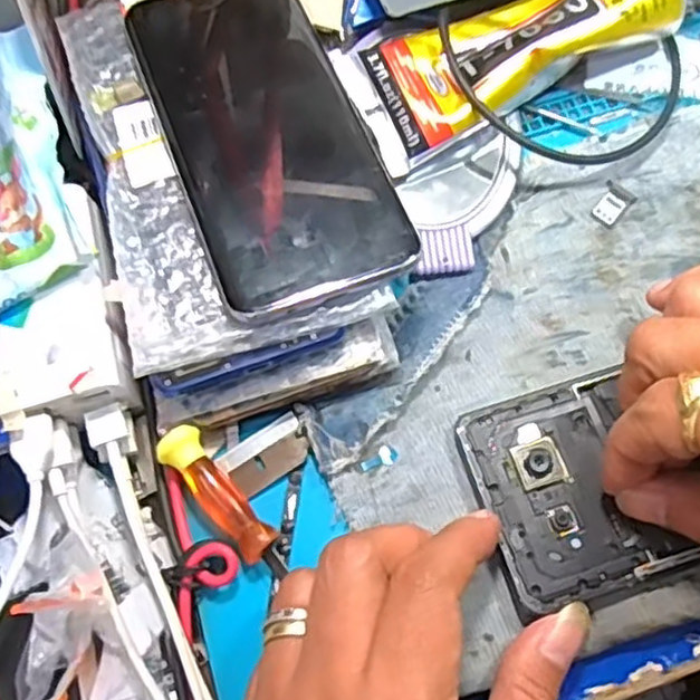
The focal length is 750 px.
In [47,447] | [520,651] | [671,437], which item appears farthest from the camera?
[47,447]

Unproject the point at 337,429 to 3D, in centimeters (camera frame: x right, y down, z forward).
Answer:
(-0.5, 2.9, 27.9)

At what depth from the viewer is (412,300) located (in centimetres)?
29.9

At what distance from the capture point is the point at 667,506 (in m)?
0.24

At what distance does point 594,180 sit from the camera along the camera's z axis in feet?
1.02

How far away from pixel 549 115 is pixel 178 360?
0.19m

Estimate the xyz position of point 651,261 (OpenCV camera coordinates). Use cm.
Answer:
(12.2, -3.6, 30.0)

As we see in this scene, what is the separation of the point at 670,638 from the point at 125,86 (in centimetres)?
29.4

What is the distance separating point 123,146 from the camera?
295mm

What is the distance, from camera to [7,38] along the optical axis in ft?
0.93

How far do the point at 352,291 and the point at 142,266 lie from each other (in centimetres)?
7.7

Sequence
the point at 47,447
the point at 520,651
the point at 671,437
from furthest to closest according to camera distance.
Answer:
the point at 47,447
the point at 520,651
the point at 671,437

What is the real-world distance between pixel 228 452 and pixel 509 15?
0.22 metres

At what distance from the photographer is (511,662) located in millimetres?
240

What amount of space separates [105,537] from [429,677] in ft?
0.44

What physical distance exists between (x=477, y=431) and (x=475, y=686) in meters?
0.09

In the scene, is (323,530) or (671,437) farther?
(323,530)

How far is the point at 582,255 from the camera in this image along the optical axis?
304 mm

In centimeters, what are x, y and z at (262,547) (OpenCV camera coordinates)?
(-3.0, 6.9, 26.2)

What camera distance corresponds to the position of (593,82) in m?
0.33

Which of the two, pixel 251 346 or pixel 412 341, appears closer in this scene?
pixel 251 346

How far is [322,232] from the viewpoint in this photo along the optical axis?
0.880 feet

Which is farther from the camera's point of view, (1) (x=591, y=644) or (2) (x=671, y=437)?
(1) (x=591, y=644)
